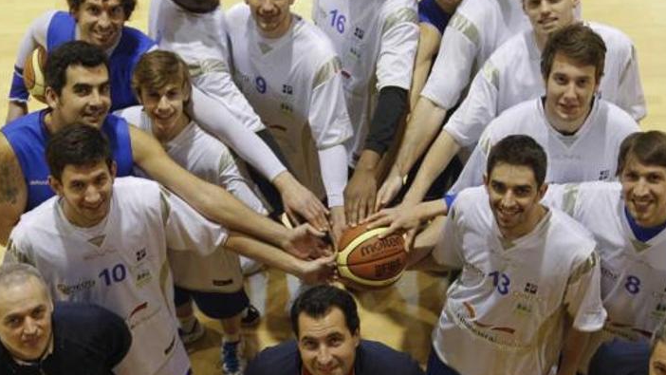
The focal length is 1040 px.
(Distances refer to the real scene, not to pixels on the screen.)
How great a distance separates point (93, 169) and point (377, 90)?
1532mm

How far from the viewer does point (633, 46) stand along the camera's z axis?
387 centimetres

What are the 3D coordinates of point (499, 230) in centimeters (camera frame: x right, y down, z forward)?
(53, 14, 329)

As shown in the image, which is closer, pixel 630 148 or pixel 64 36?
pixel 630 148

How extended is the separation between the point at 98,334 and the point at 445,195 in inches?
59.7

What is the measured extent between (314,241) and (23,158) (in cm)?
107

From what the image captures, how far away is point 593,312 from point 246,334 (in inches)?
70.7

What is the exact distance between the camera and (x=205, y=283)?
4084 millimetres

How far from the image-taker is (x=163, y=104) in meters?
3.72

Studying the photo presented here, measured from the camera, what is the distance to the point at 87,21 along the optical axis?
13.1 feet

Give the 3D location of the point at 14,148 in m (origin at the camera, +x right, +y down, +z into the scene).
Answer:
(-1.09, -0.13, 3.58)

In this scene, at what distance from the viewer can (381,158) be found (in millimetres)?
4088

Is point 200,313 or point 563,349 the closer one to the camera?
point 563,349

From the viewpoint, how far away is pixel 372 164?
4018 mm

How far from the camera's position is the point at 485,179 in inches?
130

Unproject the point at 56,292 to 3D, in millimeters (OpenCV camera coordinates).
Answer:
(-900, 343, 3383)

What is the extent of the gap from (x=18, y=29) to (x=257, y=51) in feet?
10.7

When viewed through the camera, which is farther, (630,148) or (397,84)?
(397,84)

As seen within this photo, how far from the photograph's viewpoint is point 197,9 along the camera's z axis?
13.8 ft

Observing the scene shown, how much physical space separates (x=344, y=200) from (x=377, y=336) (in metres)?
0.88

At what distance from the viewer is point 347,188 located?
13.1 feet
